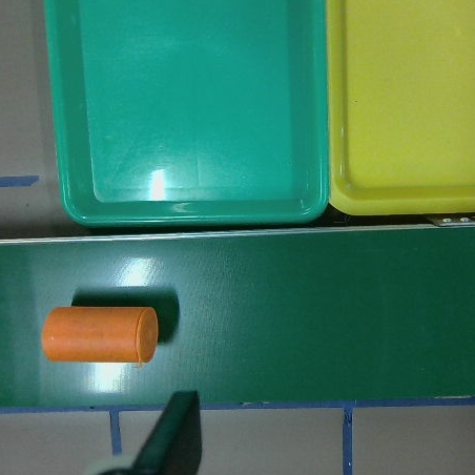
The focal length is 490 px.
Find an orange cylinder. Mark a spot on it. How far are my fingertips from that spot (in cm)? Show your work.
Where the fingertips would meet: at (344, 398), depth ≈ 16.0 cm
Orange cylinder: at (79, 333), depth ≈ 40.3 cm
Ahead = object depth - fingertip depth = 40.3 - 16.0 = 24.3 cm
Right of the fingertips ≈ -20.1 cm
Down from the fingertips ≈ 3.4 cm
Total distance = √(ahead² + right² + down²) = √(24.3² + (-20.1)² + 3.4²) = 31.7 cm
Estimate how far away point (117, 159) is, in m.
0.47
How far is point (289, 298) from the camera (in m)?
0.42
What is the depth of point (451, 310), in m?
0.42
